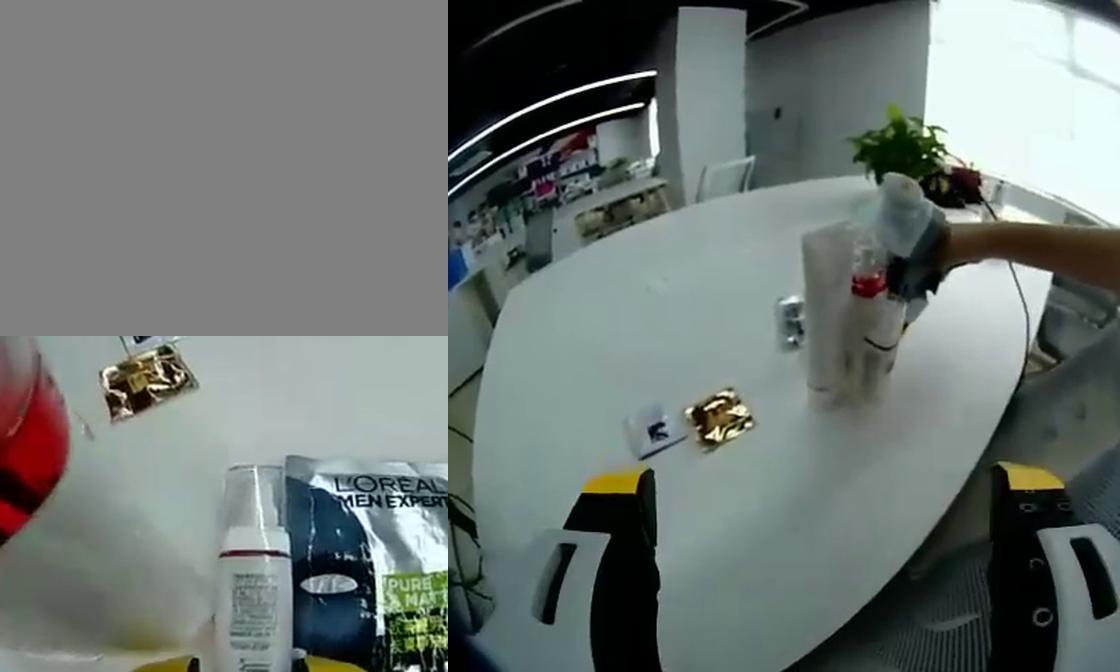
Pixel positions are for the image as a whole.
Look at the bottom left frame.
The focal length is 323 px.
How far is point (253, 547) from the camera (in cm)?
12.0
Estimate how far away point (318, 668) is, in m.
0.095
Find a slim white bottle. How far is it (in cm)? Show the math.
Location: (254, 622)
Opposite edges: (214, 616), (292, 618)
Size in the image = sqrt((292 - 214)^2 + (618 - 616)^2) = 78 px
Actual size ≈ 2.8 cm
Depth = focal length * actual size / size in the image = 323 * 2.8 / 78 = 11.6 cm
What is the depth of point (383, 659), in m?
0.120
